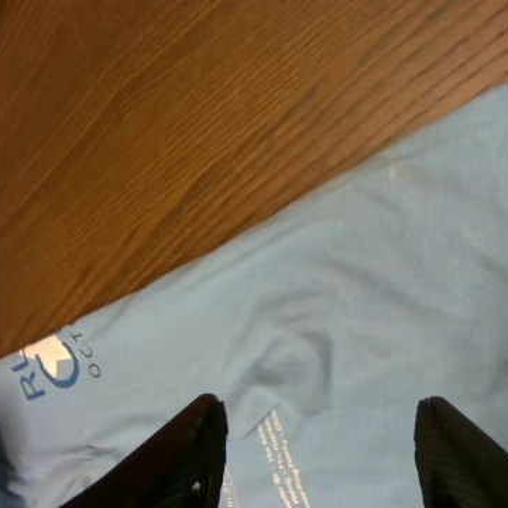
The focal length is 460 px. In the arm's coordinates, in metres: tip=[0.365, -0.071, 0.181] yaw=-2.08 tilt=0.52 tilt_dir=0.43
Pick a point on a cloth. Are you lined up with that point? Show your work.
Cloth: pixel (443, 280)
Spot straight below the gripper: (459, 275)
Gap right in the image ≈ -0.008 m
Gap up in the image ≈ -0.004 m
Image right, in the arm's axes = (cos(yaw), sin(yaw)) = (cos(-2.08), sin(-2.08)) = (-0.487, -0.873)
Image up, in the arm's axes = (-sin(yaw), cos(yaw)) = (0.873, -0.487)
Move = gap right × image right + gap up × image up = -0.008 × (-0.487, -0.873) + (-0.004) × (0.873, -0.487) = (0.000, 0.009) m
Goal = tip + move = (0.365, -0.071) + (0.000, 0.009) = (0.365, -0.062) m
Distance to move = √(0.000² + 0.009²) = 0.009 m
Lined up (within 0.02 m)? 0.009 < 0.02, so yes
